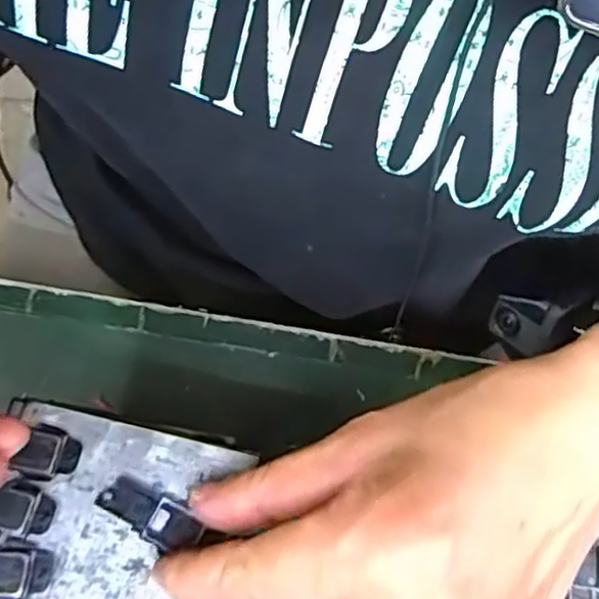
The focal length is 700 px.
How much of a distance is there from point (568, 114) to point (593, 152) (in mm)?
12

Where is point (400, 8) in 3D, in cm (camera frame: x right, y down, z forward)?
(2.5, -7.3, 16.8)

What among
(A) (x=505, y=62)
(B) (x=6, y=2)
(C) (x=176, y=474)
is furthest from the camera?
(C) (x=176, y=474)

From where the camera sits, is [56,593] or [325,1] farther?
[56,593]

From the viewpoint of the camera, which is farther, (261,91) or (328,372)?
(328,372)

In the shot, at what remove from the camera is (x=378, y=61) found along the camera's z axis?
0.18 m

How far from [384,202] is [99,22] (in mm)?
95

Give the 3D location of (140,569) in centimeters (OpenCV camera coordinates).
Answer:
(-4.9, 8.4, 23.8)

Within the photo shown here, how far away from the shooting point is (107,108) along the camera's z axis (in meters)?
0.22

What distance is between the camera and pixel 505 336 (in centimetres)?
26.9

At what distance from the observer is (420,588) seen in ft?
0.57

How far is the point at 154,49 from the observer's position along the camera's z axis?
0.19 m

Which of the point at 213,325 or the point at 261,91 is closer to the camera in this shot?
the point at 261,91

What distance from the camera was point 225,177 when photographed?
0.24 meters

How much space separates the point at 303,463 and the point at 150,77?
0.402 feet

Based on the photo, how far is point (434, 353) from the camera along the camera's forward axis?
31.0 cm

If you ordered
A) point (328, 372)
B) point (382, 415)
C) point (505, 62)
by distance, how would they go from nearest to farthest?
point (505, 62) → point (382, 415) → point (328, 372)

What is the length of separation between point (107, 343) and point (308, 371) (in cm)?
8.9

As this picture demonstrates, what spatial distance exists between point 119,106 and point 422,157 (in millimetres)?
96

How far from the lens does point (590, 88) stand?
0.535 feet

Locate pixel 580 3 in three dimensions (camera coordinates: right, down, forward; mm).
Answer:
(61, -65, 143)

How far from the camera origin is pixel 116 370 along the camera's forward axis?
0.32 metres

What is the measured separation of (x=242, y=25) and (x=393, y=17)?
40 mm
